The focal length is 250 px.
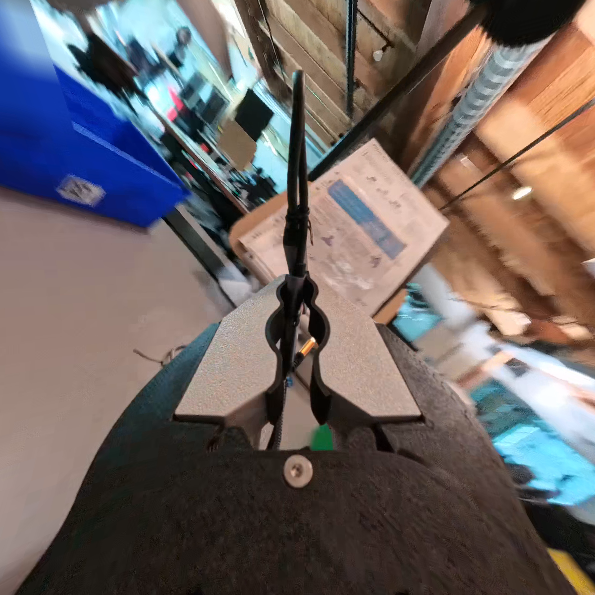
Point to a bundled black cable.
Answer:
(296, 225)

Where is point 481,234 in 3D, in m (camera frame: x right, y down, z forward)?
(3.577, -1.221, 4.855)

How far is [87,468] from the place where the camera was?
16.2cm

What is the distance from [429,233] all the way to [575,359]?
17.682 ft

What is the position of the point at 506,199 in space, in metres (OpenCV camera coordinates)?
(3.113, -1.456, 3.718)

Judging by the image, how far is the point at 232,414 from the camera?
0.06 meters

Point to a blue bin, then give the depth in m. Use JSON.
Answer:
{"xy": [80, 154], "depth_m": 0.281}

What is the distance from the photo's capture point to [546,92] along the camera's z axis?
2337mm

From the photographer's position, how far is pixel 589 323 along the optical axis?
145.27 inches

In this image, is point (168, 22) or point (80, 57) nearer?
point (80, 57)

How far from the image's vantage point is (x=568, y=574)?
2017 millimetres

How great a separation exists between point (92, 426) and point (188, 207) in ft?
12.24

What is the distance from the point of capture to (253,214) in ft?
1.60

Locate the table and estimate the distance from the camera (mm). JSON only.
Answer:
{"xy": [80, 306], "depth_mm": 238}

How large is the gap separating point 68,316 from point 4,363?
2.55 inches

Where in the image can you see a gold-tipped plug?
(307,347)

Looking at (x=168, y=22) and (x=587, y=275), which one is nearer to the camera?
(x=587, y=275)

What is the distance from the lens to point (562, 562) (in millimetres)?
2099

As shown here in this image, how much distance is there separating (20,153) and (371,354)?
14.97 inches

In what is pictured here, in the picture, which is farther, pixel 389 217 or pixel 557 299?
pixel 557 299

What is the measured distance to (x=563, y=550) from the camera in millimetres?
2244
